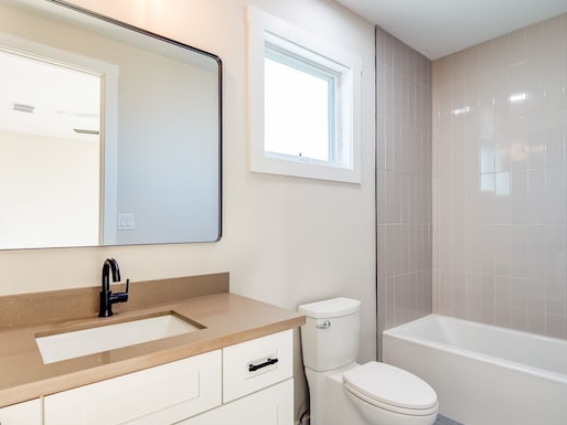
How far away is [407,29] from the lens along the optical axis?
252 centimetres

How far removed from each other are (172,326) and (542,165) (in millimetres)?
2554

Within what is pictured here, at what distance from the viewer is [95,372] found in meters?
0.79

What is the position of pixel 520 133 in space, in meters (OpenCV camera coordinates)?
(1.71, -0.57, 2.46)

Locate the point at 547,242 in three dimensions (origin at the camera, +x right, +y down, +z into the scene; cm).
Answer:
(182, 21, 231)

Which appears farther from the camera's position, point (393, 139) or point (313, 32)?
point (393, 139)

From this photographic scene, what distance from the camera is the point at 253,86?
5.72 ft

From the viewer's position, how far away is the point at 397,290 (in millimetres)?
2553

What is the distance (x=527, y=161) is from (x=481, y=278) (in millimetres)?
925

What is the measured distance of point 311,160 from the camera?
211 cm

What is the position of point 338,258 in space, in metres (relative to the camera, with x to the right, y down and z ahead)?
(0.34, 0.29, 2.15)

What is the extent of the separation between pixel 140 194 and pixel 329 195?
110 centimetres

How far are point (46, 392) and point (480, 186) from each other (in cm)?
286

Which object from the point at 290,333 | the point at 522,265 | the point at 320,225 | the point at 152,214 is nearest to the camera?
the point at 290,333

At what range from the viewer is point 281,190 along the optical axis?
6.14ft

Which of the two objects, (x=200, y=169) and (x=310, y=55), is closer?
(x=200, y=169)

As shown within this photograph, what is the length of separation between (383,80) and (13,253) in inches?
91.9

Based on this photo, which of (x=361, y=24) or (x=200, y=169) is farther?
(x=361, y=24)

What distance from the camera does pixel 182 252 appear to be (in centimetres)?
151

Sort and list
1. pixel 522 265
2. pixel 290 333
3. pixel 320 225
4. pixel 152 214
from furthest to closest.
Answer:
pixel 522 265 → pixel 320 225 → pixel 152 214 → pixel 290 333

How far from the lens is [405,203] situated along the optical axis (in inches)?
105

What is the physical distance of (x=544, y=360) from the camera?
225 centimetres

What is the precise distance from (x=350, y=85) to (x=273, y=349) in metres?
1.75
